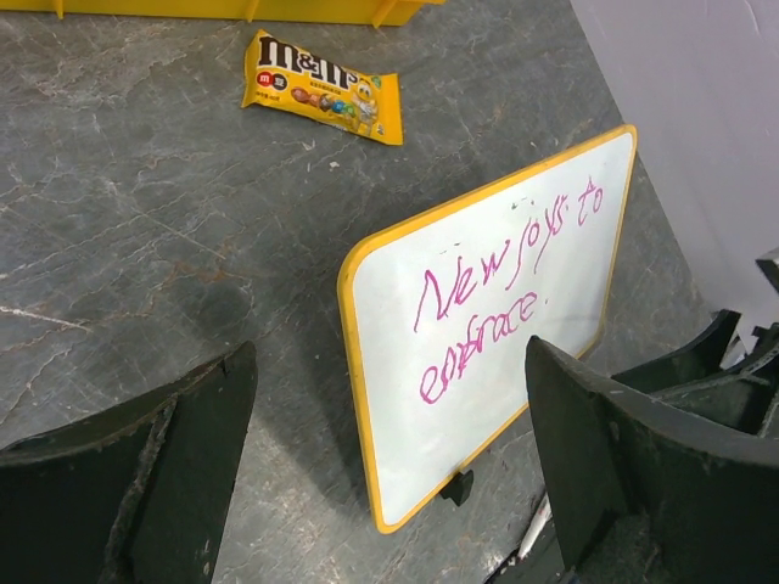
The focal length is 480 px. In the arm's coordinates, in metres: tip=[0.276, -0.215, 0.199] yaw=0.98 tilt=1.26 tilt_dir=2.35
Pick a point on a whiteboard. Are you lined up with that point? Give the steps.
Whiteboard: pixel (444, 292)
Where the gripper would land, going straight down: (237, 407)
Gap right in the image ≈ 0.078 m
Gap up in the image ≈ 0.055 m
Image right, in the arm's axes = (cos(yaw), sin(yaw)) = (cos(0.98), sin(0.98)) = (0.557, 0.830)
Image up, in the arm's axes = (-sin(yaw), cos(yaw)) = (-0.830, 0.557)
Move = gap right · image right + gap up · image up = 0.078 · (0.557, 0.830) + 0.055 · (-0.830, 0.557) = (-0.002, 0.095) m
Target = tip + move = (0.276, -0.215) + (-0.002, 0.095) = (0.274, -0.120) m
Distance to move = √((-0.002)² + 0.095²) = 0.095 m
Lined up (within 0.02 m)? 0.095 ≥ 0.02, so no
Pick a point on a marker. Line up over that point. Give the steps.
Marker: pixel (537, 528)
Where the gripper would land, going straight down: (237, 407)
Gap right in the image ≈ 0.262 m
Gap up in the image ≈ -0.091 m
Image right, in the arm's axes = (cos(yaw), sin(yaw)) = (cos(0.98), sin(0.98)) = (0.557, 0.830)
Image up, in the arm's axes = (-sin(yaw), cos(yaw)) = (-0.830, 0.557)
Move = gap right · image right + gap up · image up = 0.262 · (0.557, 0.830) + (-0.091) · (-0.830, 0.557) = (0.221, 0.167) m
Target = tip + move = (0.276, -0.215) + (0.221, 0.167) = (0.497, -0.048) m
Distance to move = √(0.221² + 0.167²) = 0.277 m
Lined up to begin with (within 0.02 m)? 0.277 ≥ 0.02, so no
